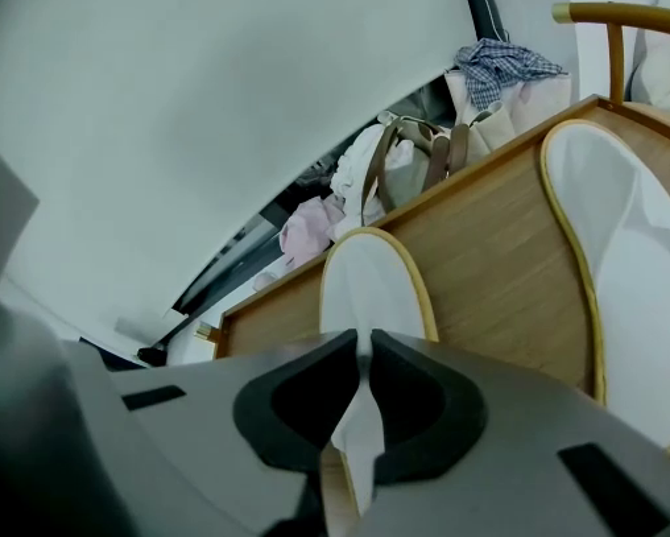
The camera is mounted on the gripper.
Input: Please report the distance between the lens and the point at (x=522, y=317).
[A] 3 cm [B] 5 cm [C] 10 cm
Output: [C]
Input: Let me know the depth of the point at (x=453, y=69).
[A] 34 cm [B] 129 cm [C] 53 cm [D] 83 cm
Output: [A]
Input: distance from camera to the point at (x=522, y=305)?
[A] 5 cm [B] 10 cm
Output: [B]
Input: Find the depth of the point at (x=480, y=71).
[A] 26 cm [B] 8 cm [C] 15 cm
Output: [A]
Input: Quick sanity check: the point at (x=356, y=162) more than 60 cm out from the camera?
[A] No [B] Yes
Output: [A]
